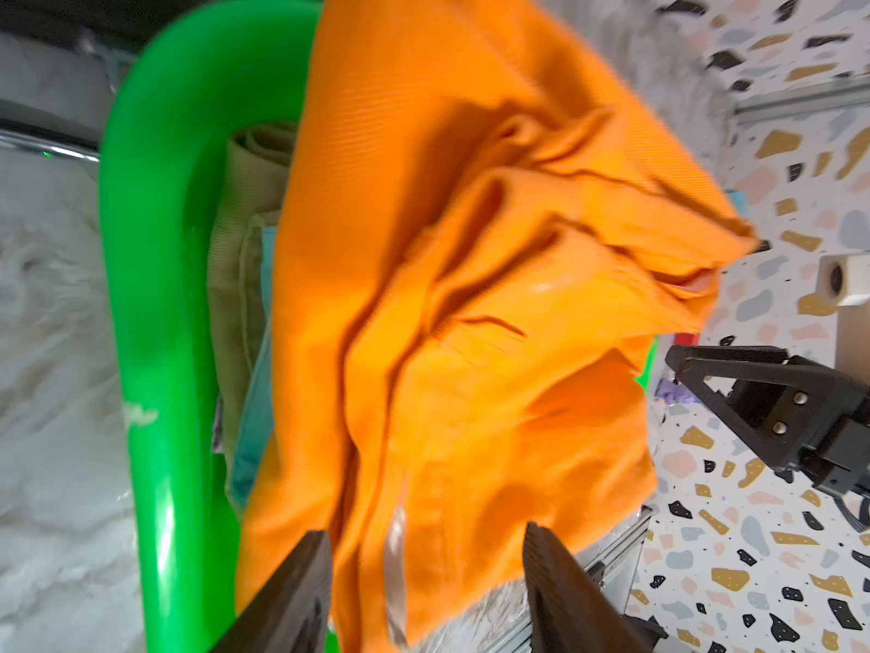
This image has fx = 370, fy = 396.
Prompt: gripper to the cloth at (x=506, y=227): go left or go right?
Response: From what I can see, right.

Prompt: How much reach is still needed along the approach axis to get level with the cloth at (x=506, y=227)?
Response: 5.0 cm along the approach axis.

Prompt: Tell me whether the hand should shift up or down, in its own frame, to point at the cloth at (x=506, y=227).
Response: Shift up.

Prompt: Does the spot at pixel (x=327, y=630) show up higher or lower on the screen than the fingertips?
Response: The spot at pixel (x=327, y=630) is lower in the photo.

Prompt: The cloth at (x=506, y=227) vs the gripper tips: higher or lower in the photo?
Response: In the photo, the cloth at (x=506, y=227) appears higher than the gripper tips.

